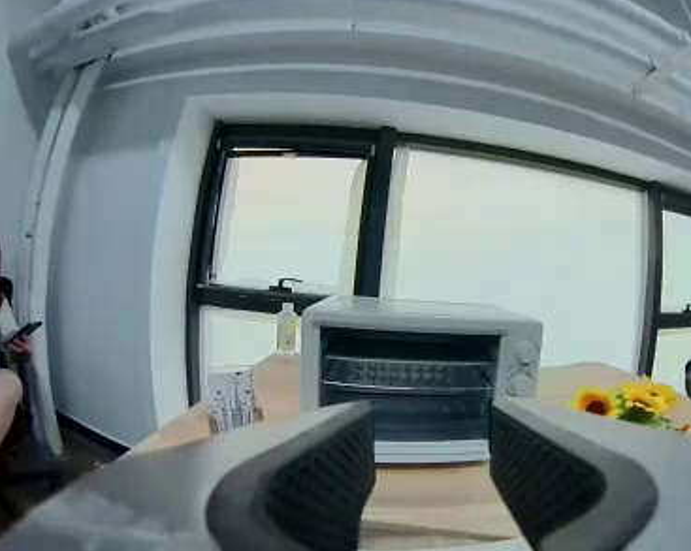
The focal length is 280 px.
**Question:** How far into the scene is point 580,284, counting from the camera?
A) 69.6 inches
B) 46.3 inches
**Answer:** B)

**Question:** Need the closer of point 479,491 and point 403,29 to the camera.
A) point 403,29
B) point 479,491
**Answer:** B)

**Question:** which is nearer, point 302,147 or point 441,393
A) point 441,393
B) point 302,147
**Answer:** A)

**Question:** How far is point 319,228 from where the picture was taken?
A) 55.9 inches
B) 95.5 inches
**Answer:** A)

